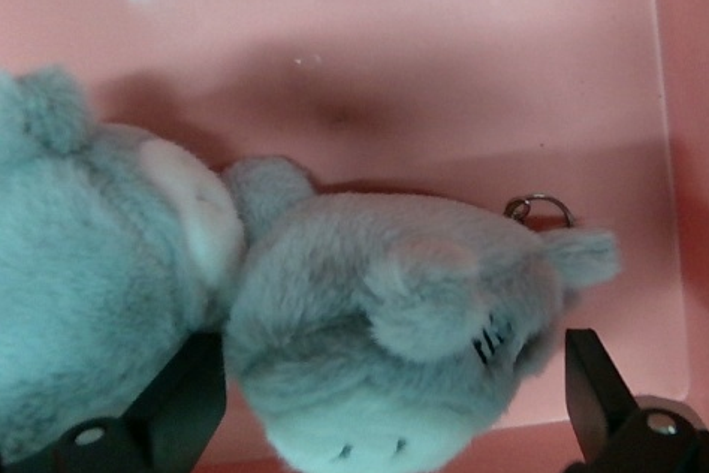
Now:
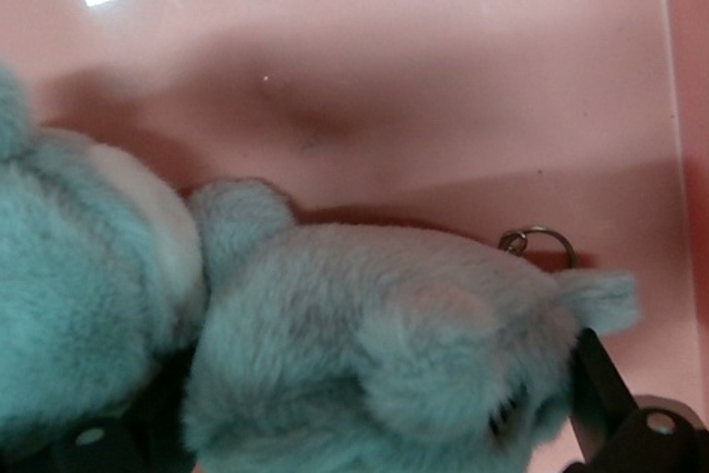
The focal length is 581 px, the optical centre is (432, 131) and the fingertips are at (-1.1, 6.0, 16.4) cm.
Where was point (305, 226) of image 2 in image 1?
[323, 195]
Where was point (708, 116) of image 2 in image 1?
[690, 99]
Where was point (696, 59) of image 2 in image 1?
[680, 48]
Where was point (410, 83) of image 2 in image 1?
[425, 68]
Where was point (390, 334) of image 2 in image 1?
[390, 276]
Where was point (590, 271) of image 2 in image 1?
[573, 230]
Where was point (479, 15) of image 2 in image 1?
[488, 6]
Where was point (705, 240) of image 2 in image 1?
[690, 211]
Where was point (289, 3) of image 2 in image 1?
out of view
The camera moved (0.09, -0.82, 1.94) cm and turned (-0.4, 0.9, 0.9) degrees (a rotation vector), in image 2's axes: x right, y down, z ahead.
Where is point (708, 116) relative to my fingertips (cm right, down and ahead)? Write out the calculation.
Match in image 1: (690, 99)
Lens distortion: small
With the camera's turn undone = (690, 99) rotated by (0.4, -0.9, -0.9) degrees = (679, 91)
Shift in x = 679 - 708 = -29 px
Pixels from centre = 679 - 432 = 247 px
Depth = (focal length * move right - pixels from centre * move ahead) / shift = (581 * 0.09 - 247 * 1.94) / (-29) = (52.29 - 479.18) / (-29) = -426.89 / (-29) = 14.7 cm
Right of the camera = (x - centre x) * depth / focal length = (708 - 432) * 14.7 / 581 = 7.0 cm
Down from the camera = (y - centre y) * depth / focal length = (116 - 131) * 14.7 / 581 = -0.4 cm
Offset = (right, down, depth) - fingertips = (7.0, -0.4, 14.7) - (-1.1, 6.0, 16.4) = (8.1, -6.4, -1.7) cm
Would the fingertips close on that exact spot? no
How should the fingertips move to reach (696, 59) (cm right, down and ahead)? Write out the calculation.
Match in image 1: (680, 48)
Lens distortion: small
With the camera's turn undone = (680, 48) rotated by (0.4, -0.9, -0.9) degrees = (668, 41)
Shift in x = 668 - 696 = -28 px
Pixels from centre = 668 - 432 = 236 px
Depth = (focal length * move right - pixels from centre * move ahead) / shift = (581 * 0.09 - 236 * 1.94) / (-28) = (52.29 - 457.84) / (-28) = -405.55 / (-28) = 14.5 cm
Right of the camera = (x - centre x) * depth / focal length = (696 - 432) * 14.5 / 581 = 6.6 cm
Down from the camera = (y - centre y) * depth / focal length = (59 - 131) * 14.5 / 581 = -1.8 cm
Offset = (right, down, depth) - fingertips = (6.6, -1.8, 14.5) - (-1.1, 6.0, 16.4) = (7.7, -7.8, -1.9) cm
Would the fingertips close on that exact spot? no
